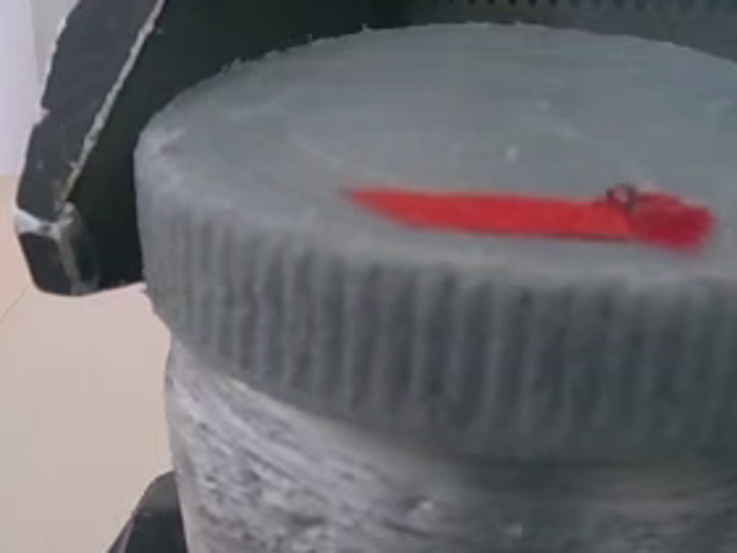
<question>am i right that point column 636, row 1 is further from camera than point column 140, row 40
Write 1 for yes and 0 for no.</question>
<answer>1</answer>
<question>Quick one: depth of point column 132, row 541? A rough figure will do.</question>
<answer>71 millimeters</answer>
<question>Please estimate how far point column 334, row 483 lies from point column 1, row 397. A rough figure will do.</question>
<answer>420 millimeters</answer>
<question>Find which of point column 234, row 541 and point column 1, row 397 lies farther from the camera.</question>
<answer>point column 1, row 397</answer>
<question>Report the point-to-point distance between point column 59, row 145 and point column 132, row 541. A rough figure will do.</question>
<answer>28 millimeters</answer>
<question>Using depth, how far is point column 140, row 40 from point column 234, row 541? A rough figure will do.</question>
<answer>33 millimeters</answer>
<question>What is the depth value of point column 59, row 145? A rough figure will do.</question>
<answer>66 millimeters</answer>
